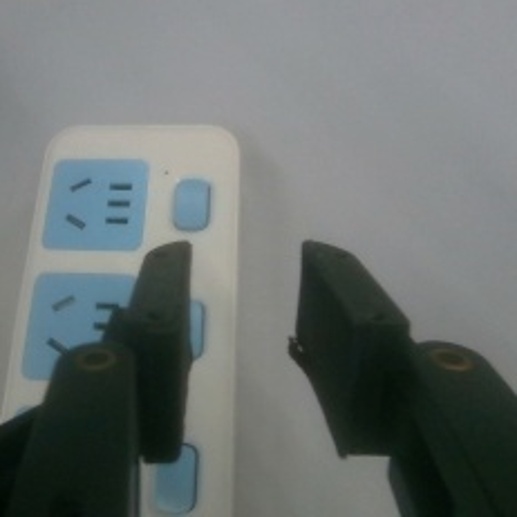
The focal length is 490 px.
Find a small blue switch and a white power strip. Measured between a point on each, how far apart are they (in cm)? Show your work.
Small blue switch: pixel (191, 191), depth: about 16.3 cm
White power strip: pixel (139, 186), depth: about 16.7 cm
Gap across the image: about 1.8 cm
Depth gap = 16.7 - 16.3 = 0.4 cm
Straight-line distance = sqrt(gap across the image^2 + depth gap^2) = sqrt(1.8^2 + 0.4^2) = 1.8 cm
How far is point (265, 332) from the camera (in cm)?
17.7
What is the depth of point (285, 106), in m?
0.206
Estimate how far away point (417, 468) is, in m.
0.061
